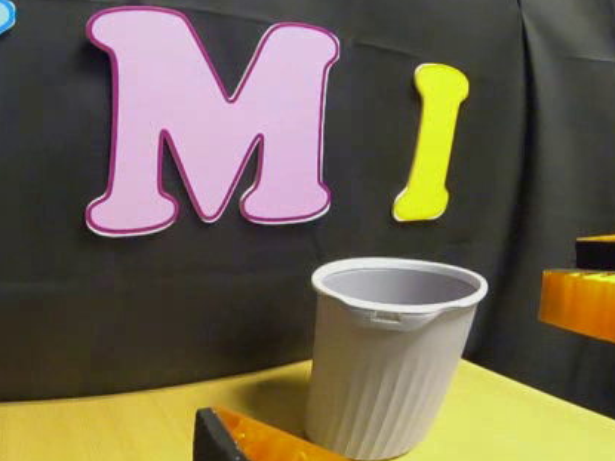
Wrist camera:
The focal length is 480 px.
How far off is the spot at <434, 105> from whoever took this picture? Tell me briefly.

The depth is 0.889m.

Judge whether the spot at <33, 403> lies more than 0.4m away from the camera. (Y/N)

Y.

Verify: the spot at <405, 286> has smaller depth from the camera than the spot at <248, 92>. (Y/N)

N.

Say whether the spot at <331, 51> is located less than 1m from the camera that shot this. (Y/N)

Y.

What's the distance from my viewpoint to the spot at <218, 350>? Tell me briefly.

Around 0.735m.

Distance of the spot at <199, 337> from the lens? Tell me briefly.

Depth: 0.706m.

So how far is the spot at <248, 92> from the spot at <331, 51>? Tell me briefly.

They're about 0.174m apart.

